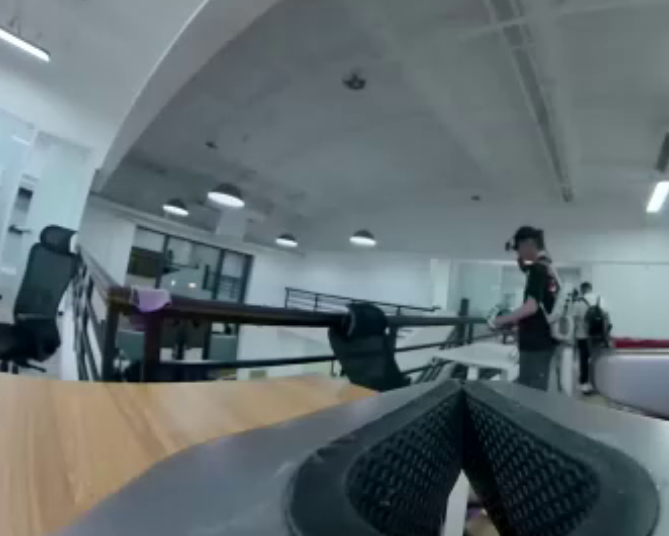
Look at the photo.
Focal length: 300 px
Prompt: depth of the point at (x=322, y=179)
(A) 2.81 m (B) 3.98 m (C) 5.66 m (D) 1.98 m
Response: C

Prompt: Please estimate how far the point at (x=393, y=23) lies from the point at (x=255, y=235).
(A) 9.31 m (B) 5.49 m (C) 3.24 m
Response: B

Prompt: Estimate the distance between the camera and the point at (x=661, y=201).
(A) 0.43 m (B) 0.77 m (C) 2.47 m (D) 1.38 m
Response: C

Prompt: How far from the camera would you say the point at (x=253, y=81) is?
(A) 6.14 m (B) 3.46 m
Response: B

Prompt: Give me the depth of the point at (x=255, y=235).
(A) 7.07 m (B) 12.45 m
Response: A

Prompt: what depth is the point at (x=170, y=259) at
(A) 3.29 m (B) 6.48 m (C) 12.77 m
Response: B

